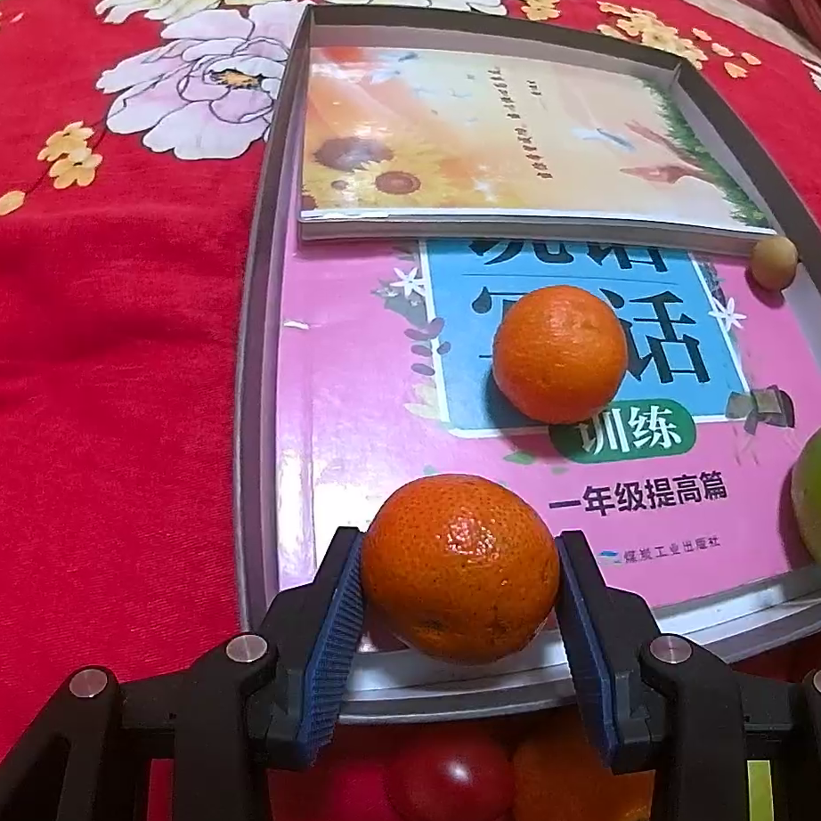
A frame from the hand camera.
1. Does moving the small brown fruit at pixel <777, 261> rightward, as the camera sees it, eat into the gap between it and the orange at pixel <461, 568>?
1) yes
2) no
2)
2. A graduated filter darkens the photo progressively toward its top edge. Which of the orange at pixel <461, 568> or the pink book at pixel <370, 434> gets darkened more?
1) the orange
2) the pink book
2)
3. Does the orange at pixel <461, 568> fall short of being as far from the camera as the pink book at pixel <370, 434>?
1) yes
2) no
1)
4. Would shifting the small brown fruit at pixel <777, 261> to the left, in the camera's view, reduce its clearance from the pink book at pixel <370, 434>?
1) yes
2) no
1)
